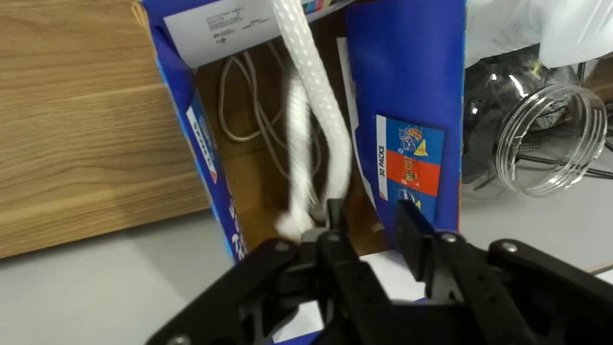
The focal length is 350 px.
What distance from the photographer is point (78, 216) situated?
0.404 meters

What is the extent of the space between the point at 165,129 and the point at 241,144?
0.282 ft

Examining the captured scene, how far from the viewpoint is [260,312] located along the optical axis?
10.3cm

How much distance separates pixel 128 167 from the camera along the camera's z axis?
0.398 metres

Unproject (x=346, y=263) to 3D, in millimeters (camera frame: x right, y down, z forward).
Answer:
(11, 26, 104)

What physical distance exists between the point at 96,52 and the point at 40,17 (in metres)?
0.049

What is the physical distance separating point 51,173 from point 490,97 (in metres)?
0.490

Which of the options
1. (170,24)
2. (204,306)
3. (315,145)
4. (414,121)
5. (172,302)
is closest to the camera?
(204,306)

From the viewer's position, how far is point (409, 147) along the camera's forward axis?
0.820 ft

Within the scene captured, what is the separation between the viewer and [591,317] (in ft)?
0.310

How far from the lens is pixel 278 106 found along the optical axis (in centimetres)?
41.3

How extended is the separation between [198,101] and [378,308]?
172 mm

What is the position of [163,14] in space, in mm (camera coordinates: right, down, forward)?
(-64, -71, 155)

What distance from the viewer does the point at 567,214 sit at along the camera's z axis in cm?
42.0

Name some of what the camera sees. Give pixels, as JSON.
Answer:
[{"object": "thinner white cord", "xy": [254, 91]}, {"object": "thick white rope", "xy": [318, 91]}, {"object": "clear jar", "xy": [550, 144]}]

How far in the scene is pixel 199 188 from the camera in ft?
1.426

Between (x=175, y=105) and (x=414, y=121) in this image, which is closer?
(x=175, y=105)

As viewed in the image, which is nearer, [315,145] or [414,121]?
[414,121]
